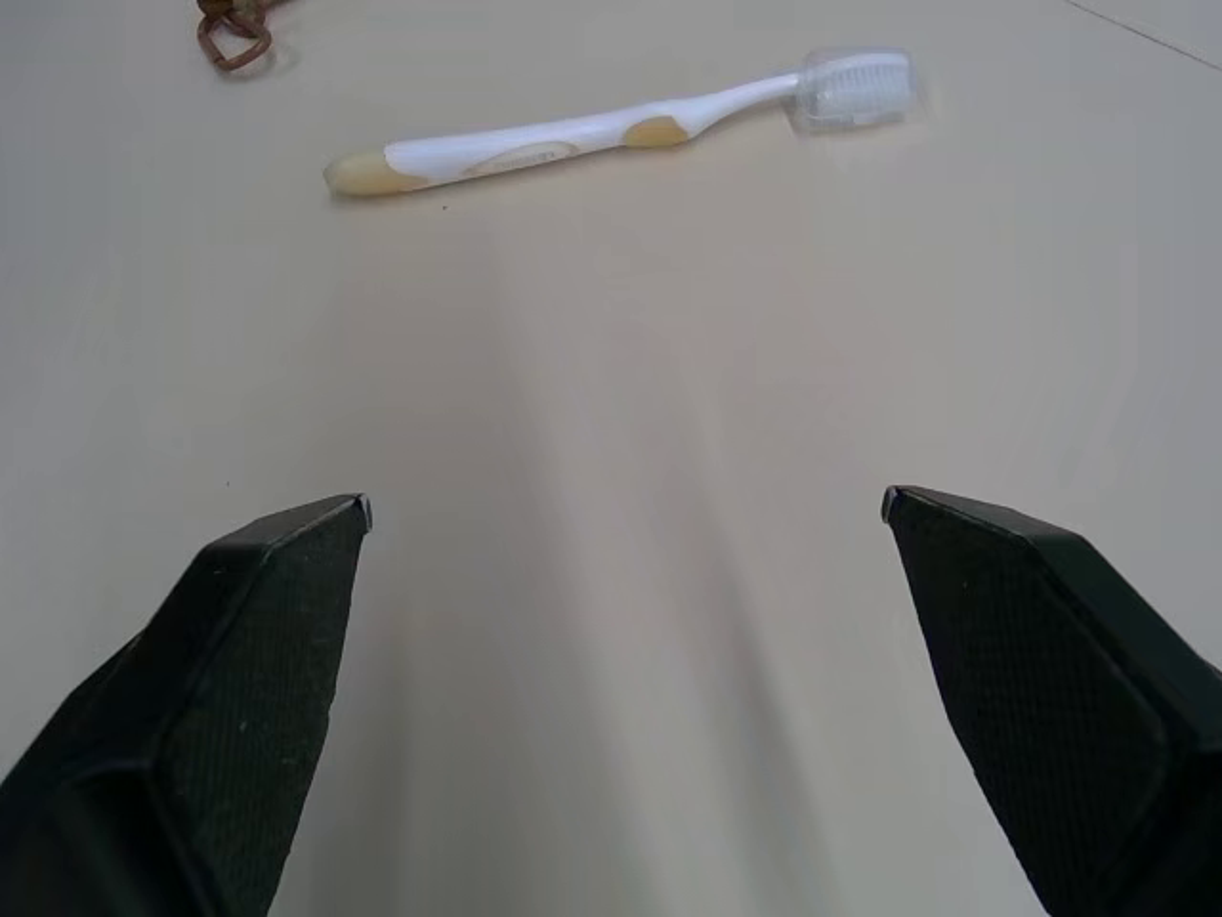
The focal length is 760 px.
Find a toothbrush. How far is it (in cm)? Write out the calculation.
Position in the image: (842, 90)
Endpoints: (332, 163), (911, 79)
Apparent size = √((911 − 332)² + (163 − 79)²) = 585 px
Physical size ≈ 19.3 cm
Depth = focal length × physical size / apparent size = 760 × 19.3 / 585 = 25.1 cm
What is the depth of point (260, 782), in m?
0.07
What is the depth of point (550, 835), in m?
0.15
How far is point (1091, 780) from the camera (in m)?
0.06
